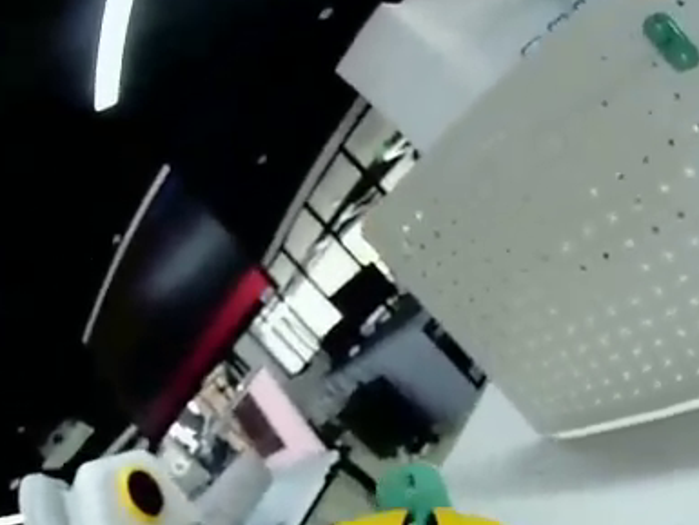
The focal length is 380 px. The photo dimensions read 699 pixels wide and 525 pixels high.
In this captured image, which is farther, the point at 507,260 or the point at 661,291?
the point at 507,260

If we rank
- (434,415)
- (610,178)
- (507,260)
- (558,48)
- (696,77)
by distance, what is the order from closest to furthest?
(696,77)
(558,48)
(610,178)
(507,260)
(434,415)

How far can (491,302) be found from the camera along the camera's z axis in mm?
380

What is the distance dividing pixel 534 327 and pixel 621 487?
0.646 feet

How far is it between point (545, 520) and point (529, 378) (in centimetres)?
17.0

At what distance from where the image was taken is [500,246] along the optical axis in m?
0.340

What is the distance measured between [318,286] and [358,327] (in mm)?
2526

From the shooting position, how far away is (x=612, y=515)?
0.795 feet

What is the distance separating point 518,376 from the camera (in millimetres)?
407

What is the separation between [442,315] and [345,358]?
103.48 inches

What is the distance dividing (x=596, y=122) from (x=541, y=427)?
1.264 feet

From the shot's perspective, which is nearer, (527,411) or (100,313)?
(527,411)

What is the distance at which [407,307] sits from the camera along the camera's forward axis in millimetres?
2847

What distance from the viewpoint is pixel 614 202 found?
0.247 meters

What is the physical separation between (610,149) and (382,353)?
8.074 ft

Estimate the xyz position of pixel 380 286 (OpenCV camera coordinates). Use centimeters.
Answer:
(25.7, 19.7, 321.1)

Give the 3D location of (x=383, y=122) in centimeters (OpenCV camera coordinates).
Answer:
(30.4, -145.2, 379.3)

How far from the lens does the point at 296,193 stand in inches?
188.09

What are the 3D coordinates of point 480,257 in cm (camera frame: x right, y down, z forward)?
(12.6, -0.7, 36.0)

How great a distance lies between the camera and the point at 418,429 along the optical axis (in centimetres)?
254.7

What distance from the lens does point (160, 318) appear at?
29.17 inches

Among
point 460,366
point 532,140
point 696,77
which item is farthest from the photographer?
point 460,366

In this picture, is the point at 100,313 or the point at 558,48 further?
the point at 100,313
